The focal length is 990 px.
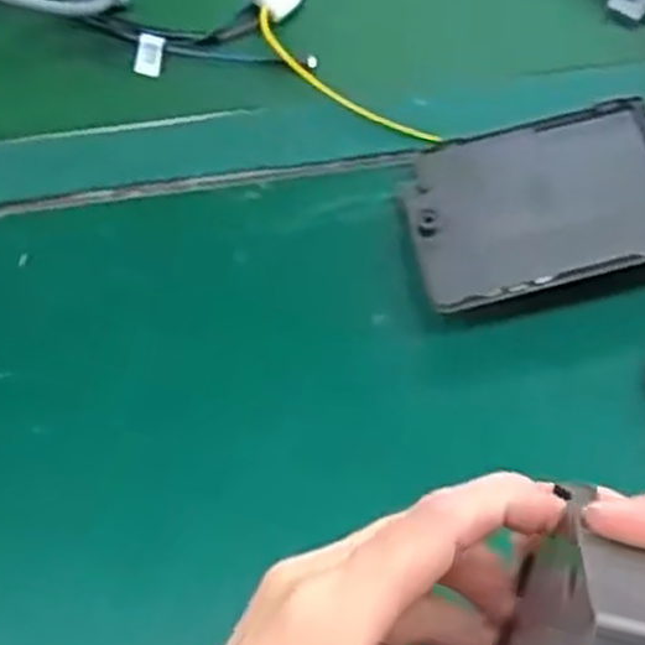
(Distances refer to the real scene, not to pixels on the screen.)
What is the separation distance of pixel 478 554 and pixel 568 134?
22.7cm

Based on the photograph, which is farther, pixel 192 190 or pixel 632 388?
pixel 192 190

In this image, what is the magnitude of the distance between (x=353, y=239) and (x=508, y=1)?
16.9 cm

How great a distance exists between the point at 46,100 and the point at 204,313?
150 millimetres

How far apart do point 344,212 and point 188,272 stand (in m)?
0.07

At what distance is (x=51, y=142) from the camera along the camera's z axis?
505 millimetres

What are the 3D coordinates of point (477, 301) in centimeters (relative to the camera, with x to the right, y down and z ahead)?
(6.0, -0.8, 38.4)

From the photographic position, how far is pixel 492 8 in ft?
1.63

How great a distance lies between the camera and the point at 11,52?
0.51 m

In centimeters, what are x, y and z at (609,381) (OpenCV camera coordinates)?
(11.5, 2.4, 39.2)

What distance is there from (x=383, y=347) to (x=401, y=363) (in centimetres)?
1.0

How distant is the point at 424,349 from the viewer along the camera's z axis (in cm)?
41.3

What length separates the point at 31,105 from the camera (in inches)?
19.88

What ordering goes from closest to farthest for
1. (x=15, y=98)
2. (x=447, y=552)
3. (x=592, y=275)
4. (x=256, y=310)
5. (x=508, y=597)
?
(x=447, y=552), (x=508, y=597), (x=592, y=275), (x=256, y=310), (x=15, y=98)

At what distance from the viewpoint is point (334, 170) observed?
1.489ft

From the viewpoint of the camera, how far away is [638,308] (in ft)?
1.29

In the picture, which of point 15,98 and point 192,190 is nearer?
point 192,190

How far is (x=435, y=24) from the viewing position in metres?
0.50

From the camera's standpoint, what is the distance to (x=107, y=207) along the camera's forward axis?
453 millimetres

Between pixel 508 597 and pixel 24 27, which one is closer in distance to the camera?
pixel 508 597

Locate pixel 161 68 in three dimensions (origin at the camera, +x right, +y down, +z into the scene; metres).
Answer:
(-0.080, -0.127, 0.497)

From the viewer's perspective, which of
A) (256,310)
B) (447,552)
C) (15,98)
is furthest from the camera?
(15,98)

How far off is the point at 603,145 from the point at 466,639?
0.795ft
